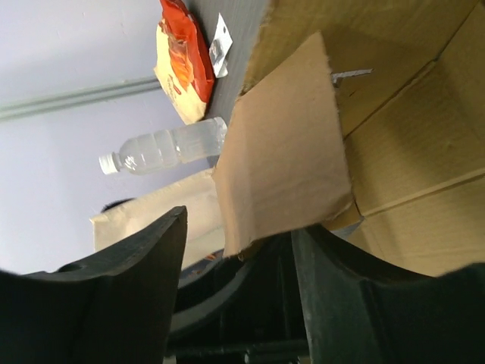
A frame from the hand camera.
Prompt: After a quarter turn to the left, which edge would the box at (411, 115) be closer to, the top or bottom?
(A) bottom
(B) top
Response: B

Prompt: Would turning the camera left swing it away from or toward the box at (411, 115)?
(A) toward
(B) away from
Response: B

